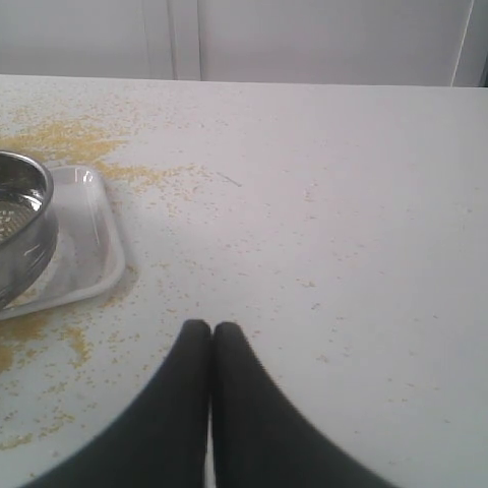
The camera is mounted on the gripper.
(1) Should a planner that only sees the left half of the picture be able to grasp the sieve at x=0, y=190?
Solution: yes
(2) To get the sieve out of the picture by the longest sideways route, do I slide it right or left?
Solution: right
